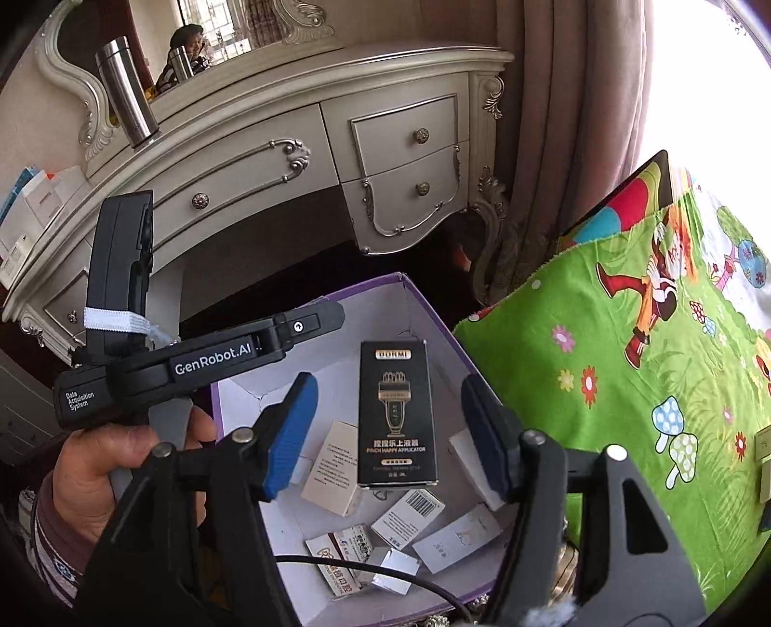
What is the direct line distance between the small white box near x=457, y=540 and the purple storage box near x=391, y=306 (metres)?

0.275 m

